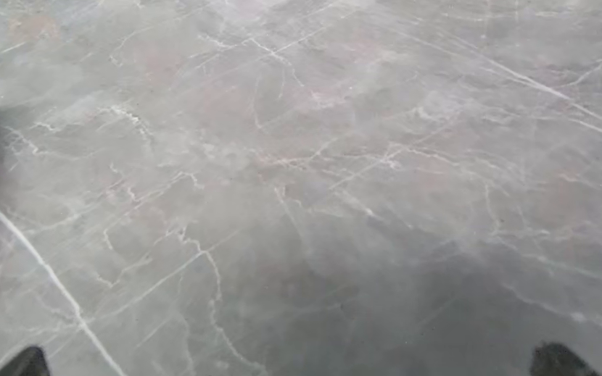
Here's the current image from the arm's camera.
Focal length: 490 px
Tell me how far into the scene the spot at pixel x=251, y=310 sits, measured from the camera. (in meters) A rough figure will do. 0.19 m
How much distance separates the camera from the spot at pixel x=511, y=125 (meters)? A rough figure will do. 0.22 m
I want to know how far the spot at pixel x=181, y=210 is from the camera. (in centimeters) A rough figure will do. 21 cm
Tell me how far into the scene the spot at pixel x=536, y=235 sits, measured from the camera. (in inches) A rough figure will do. 8 in
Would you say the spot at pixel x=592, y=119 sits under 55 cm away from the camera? Yes
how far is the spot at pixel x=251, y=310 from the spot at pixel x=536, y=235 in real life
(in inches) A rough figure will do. 4 in
